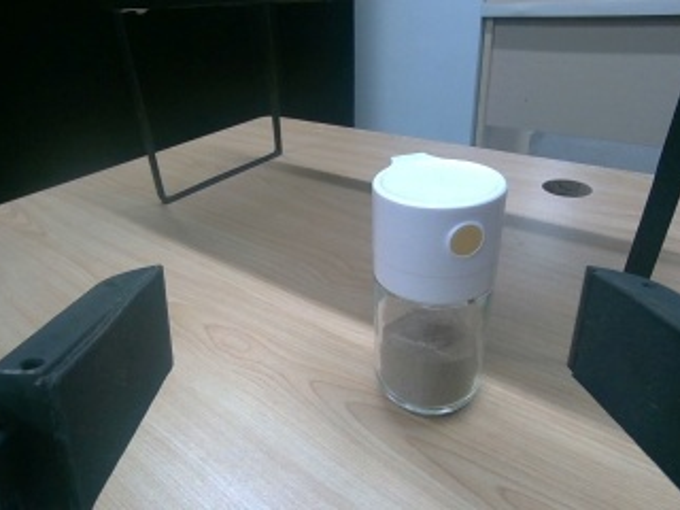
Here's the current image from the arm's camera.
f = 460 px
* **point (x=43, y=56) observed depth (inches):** 37.4
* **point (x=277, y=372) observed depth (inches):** 12.0
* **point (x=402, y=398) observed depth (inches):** 10.4
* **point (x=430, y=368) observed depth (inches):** 9.8
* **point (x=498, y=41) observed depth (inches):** 64.6
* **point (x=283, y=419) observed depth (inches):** 10.7
